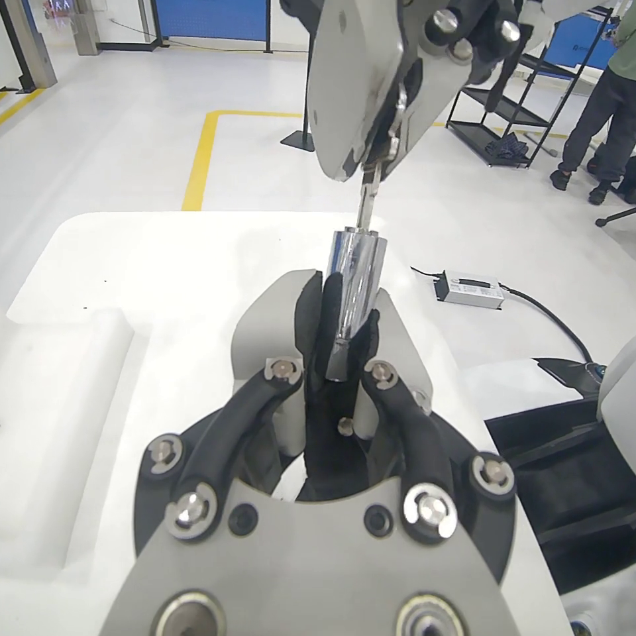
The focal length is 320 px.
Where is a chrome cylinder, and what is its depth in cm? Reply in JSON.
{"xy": [358, 254], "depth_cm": 11.0}
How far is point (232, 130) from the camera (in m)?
2.375
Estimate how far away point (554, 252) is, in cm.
174.4
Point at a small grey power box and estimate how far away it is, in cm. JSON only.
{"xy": [458, 287], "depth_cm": 136.3}
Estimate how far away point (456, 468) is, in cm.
7.4
